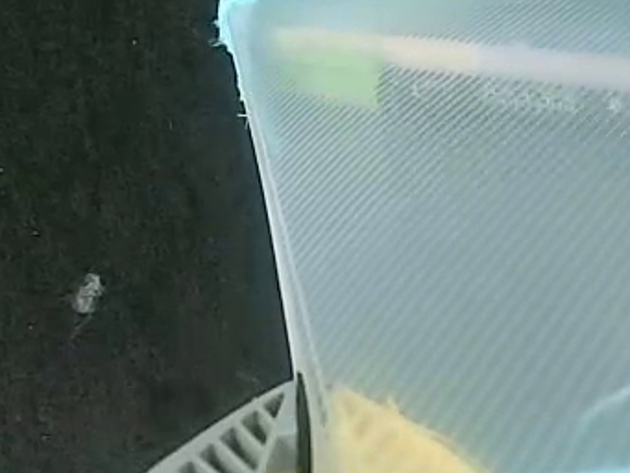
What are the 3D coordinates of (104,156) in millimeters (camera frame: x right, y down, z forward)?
(-60, -23, 252)

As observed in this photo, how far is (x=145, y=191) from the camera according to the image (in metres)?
0.252

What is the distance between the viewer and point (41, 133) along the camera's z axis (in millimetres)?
252

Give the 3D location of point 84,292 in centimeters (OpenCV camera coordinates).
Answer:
(-6.8, 1.7, 25.5)

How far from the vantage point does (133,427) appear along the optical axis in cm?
25.8

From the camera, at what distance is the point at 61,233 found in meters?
0.255

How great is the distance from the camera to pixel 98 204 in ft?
0.831

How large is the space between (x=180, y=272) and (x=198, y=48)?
65 millimetres

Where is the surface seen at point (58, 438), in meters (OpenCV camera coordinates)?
(-0.077, 0.061, 0.260)

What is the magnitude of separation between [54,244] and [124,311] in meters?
0.028

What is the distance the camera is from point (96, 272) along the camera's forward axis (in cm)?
25.5

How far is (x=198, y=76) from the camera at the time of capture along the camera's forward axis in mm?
249

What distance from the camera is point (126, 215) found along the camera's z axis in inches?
9.96

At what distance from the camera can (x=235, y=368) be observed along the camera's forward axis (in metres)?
0.255
